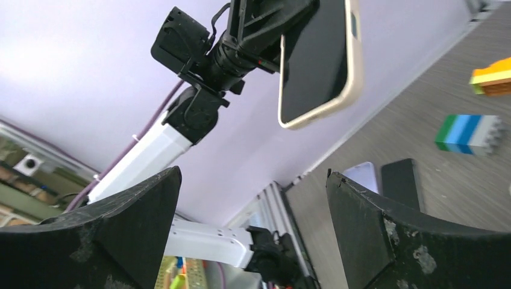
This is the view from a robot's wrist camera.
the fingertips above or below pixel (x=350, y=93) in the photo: Below.
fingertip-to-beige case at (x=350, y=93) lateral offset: Right by 6 cm.
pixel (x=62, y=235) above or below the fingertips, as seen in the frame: Below.
